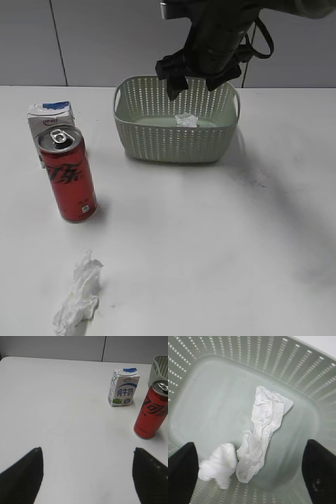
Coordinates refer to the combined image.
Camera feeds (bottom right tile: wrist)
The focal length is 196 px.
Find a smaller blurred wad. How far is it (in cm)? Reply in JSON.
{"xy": [218, 464], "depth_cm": 22.5}
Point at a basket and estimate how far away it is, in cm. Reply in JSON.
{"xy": [332, 399], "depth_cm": 21.3}
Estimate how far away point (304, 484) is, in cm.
22.9
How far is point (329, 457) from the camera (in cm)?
9.6
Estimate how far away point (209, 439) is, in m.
0.243
